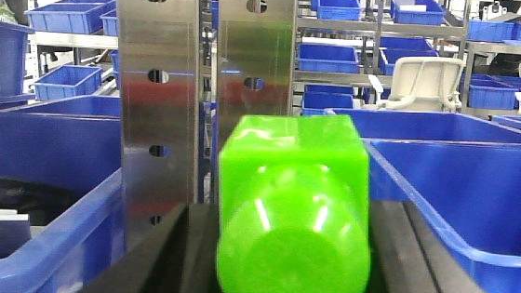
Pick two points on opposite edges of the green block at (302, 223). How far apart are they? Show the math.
True size ≈ 3.0 cm
Edge pixels: (220, 224), (368, 223)
Size in pixels = sqrt((368 - 220)^2 + (224 - 223)^2) = 148 px
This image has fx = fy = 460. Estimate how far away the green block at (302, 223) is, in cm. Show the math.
Depth = focal length * true size / size in pixels = 460 * 3.0 / 148 = 9.3 cm
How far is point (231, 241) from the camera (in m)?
0.088
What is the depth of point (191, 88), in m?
0.270
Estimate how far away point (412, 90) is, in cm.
250.4
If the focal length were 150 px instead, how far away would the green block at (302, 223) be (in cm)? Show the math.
Depth = focal length * true size / size in pixels = 150 * 3.0 / 148 = 3.0 cm
